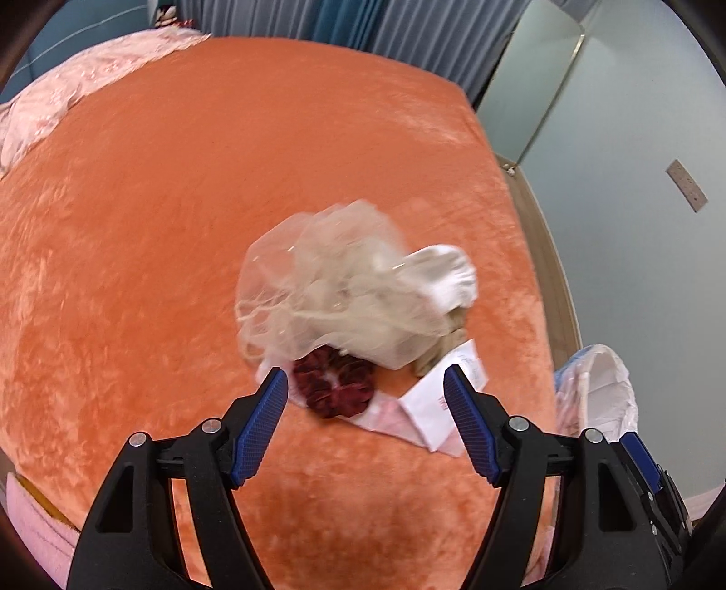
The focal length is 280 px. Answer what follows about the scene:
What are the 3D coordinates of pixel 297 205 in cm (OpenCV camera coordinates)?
(-8.9, -12.0, 35.4)

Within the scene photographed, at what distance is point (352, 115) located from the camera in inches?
21.08

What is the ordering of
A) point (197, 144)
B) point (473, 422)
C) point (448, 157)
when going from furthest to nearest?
point (448, 157) > point (197, 144) > point (473, 422)

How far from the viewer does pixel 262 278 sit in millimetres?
237

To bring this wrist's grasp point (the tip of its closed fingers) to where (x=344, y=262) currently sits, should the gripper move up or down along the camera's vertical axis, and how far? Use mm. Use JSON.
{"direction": "up", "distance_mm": 60}

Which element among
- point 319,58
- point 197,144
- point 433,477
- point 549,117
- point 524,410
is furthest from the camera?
point 549,117

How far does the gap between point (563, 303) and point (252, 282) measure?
4.681 ft

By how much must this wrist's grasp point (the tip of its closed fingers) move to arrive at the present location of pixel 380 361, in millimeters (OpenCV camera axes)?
(13, 17, 83)

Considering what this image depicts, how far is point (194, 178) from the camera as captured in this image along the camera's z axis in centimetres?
33.4

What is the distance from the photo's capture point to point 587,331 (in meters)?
0.979

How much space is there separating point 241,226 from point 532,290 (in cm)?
44.5

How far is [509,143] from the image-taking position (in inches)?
66.02

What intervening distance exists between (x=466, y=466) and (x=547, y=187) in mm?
1808

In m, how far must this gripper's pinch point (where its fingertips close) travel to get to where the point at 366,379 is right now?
0.105

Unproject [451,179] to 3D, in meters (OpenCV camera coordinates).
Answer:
(0.168, -0.223, 0.488)

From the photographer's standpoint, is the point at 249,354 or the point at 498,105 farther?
the point at 498,105

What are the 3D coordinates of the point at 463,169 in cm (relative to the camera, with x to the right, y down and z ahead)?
(21.1, -26.9, 52.8)

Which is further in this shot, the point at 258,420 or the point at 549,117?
the point at 549,117

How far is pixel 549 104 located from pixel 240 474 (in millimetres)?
2337

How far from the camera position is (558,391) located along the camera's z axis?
0.343 meters

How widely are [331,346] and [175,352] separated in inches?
6.14

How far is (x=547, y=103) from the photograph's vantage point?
1.320 m

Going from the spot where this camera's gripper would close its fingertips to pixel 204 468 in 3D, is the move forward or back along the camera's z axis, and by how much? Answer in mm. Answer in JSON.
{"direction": "back", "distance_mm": 77}

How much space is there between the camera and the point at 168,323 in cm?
23.2

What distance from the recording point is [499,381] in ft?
0.977

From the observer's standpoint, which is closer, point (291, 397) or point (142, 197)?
point (291, 397)

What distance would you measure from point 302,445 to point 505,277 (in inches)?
14.15
